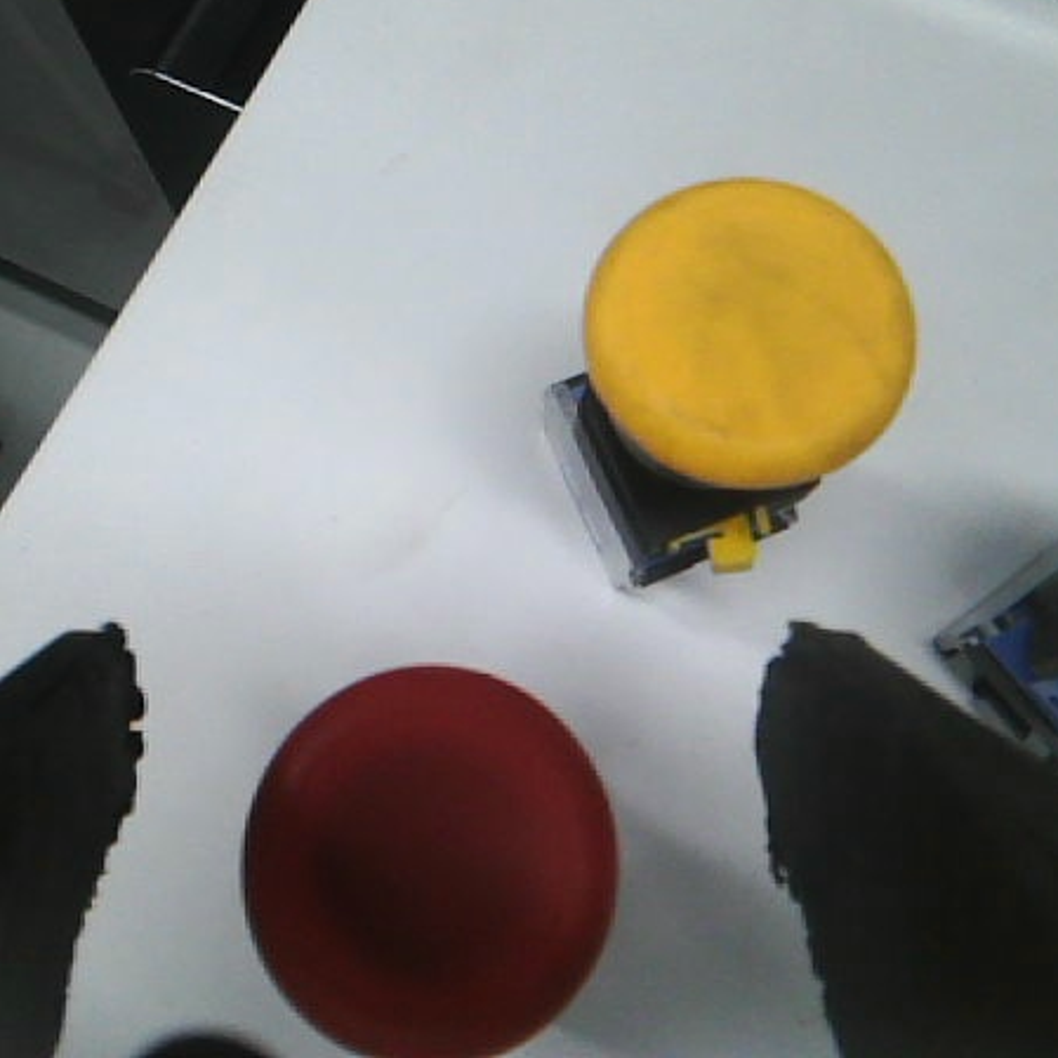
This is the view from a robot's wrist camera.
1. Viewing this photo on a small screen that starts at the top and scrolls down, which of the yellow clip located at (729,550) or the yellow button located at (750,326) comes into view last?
The yellow clip.
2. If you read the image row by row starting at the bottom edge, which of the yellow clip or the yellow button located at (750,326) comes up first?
The yellow clip.
